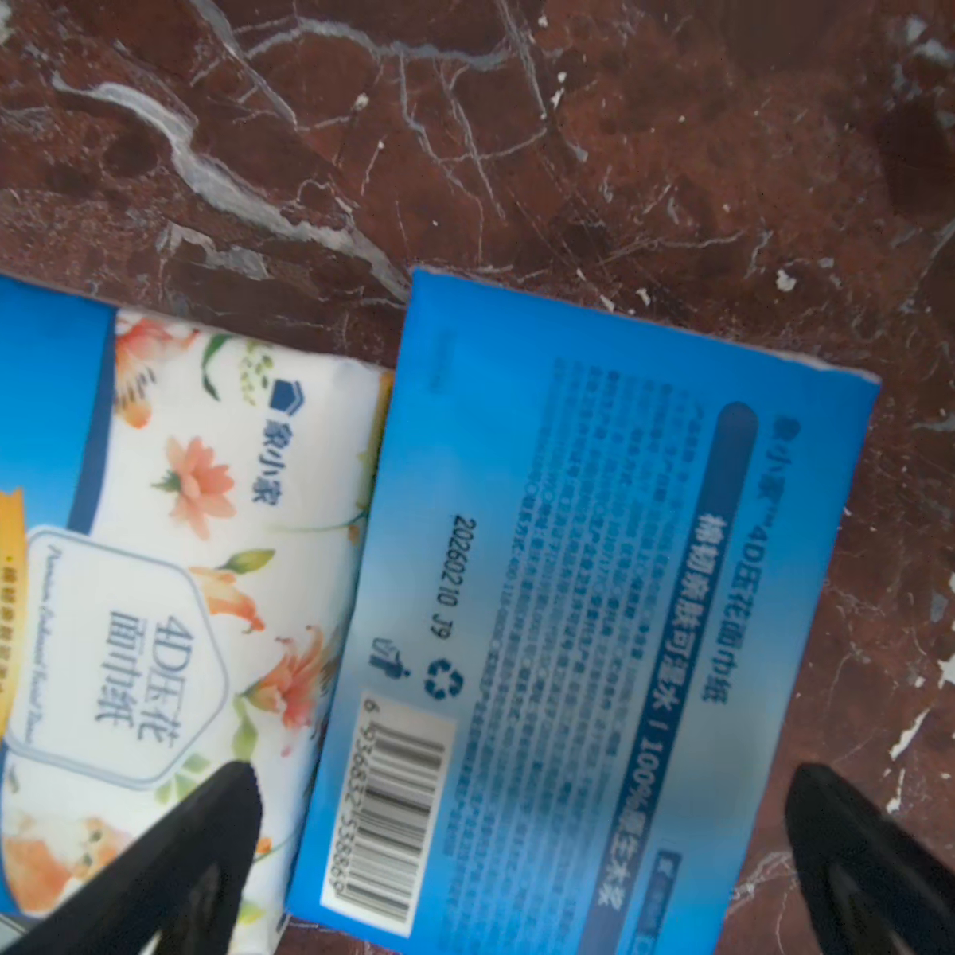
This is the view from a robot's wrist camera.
- Which way should someone move the floral-faced pack near (128, 579) so it appears centred left-to-right in the photo, with the camera unchanged?
(a) left (b) right
- b
- To get the blue barcode pack near (598, 594) over to the floral-faced pack near (128, 579), would it have to go right or left in the image?
(a) left (b) right
- a
